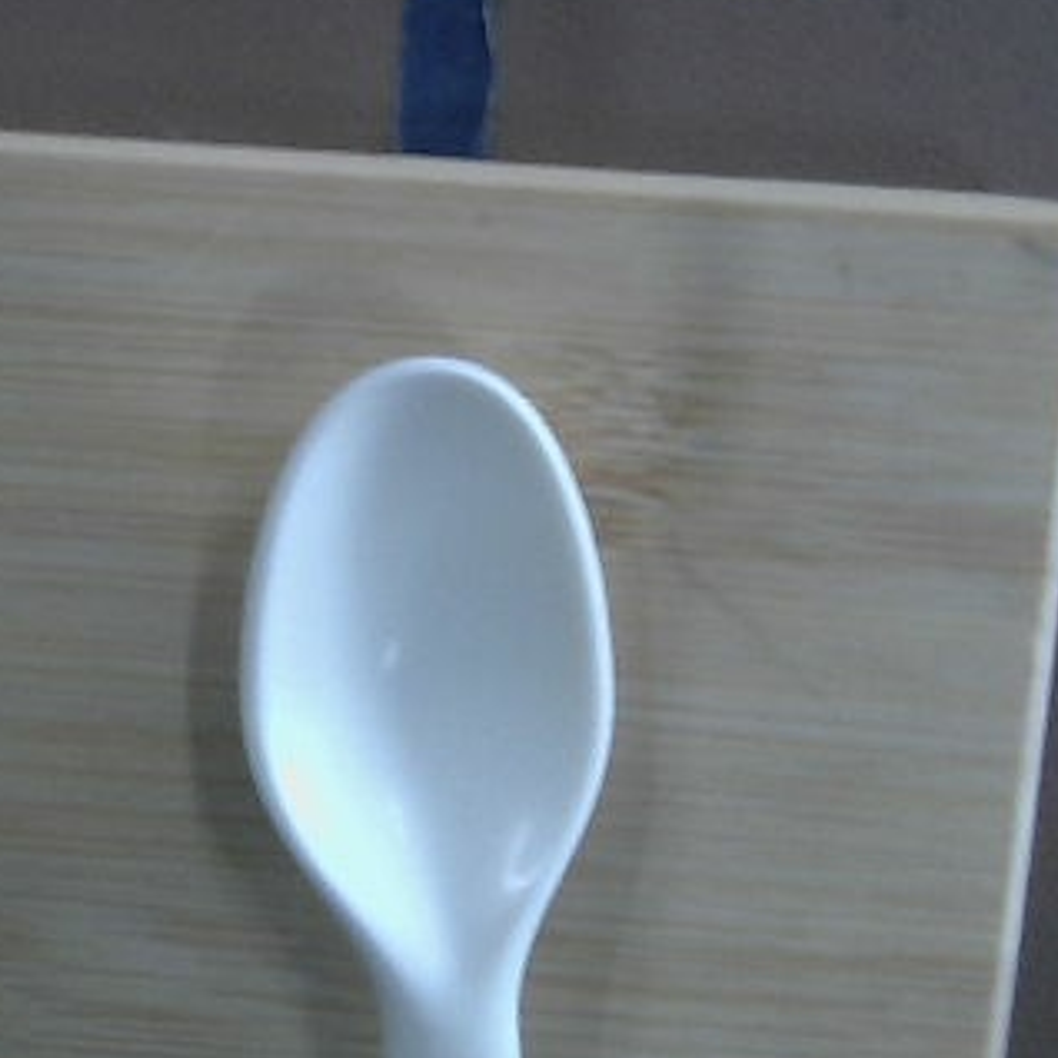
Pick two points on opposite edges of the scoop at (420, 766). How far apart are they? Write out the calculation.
Actual span: about 3.1 cm
Endpoints: (254, 766), (603, 766)
Span in the image = 603 - 254 = 349 px
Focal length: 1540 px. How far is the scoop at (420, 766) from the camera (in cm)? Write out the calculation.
Depth = focal length * actual span / span in the image = 1540 * 3.1 / 349 = 13.7 cm
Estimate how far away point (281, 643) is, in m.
0.139
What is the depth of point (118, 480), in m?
0.145
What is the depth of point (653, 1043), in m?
0.147
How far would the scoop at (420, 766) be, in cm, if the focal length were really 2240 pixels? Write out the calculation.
Depth = focal length * actual span / span in the image = 2240 * 3.1 / 349 = 19.9 cm
